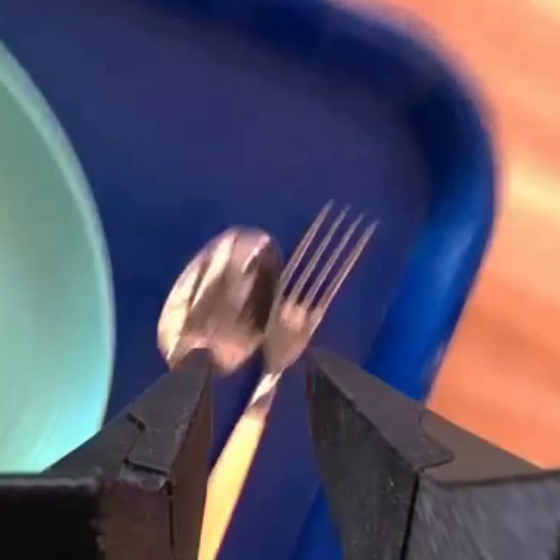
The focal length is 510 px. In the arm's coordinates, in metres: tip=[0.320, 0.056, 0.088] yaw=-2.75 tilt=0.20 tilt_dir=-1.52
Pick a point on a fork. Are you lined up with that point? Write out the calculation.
Fork: at (308, 280)
Spot straight below the gripper: (225, 286)
Offset right in the image ~ 0.035 m
Offset up in the image ~ 0.002 m
Image right, in the arm's axes = (cos(yaw), sin(yaw)) = (cos(-2.75), sin(-2.75)) = (-0.924, -0.382)
Image up, in the arm's axes = (-sin(yaw), cos(yaw)) = (0.382, -0.924)
Move = offset right * image right + offset up * image up = 0.035 * (-0.924, -0.382) + 0.002 * (0.382, -0.924) = (-0.032, -0.015) m
New position = tip + move = (0.320, 0.056) + (-0.032, -0.015) = (0.288, 0.041) m
Distance to move = sqrt((-0.032)**2 + (-0.015)**2) = 0.035 m
Lined up (within 0.02 m)? 0.035 >= 0.02, so no
